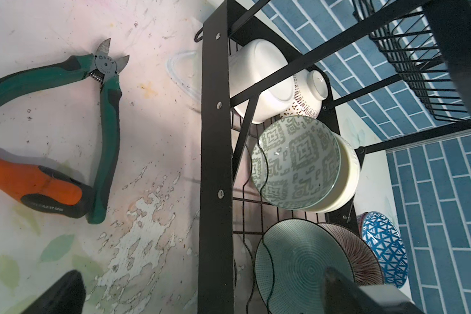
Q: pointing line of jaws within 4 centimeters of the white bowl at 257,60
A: Nope.
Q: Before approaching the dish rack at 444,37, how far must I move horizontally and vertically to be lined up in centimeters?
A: 14.1 to the right / 7.4 up
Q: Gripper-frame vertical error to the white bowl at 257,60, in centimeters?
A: 3.2 up
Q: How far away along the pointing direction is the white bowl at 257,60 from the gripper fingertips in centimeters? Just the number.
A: 26.6
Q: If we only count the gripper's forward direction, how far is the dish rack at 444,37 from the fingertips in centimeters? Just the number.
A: 8.4
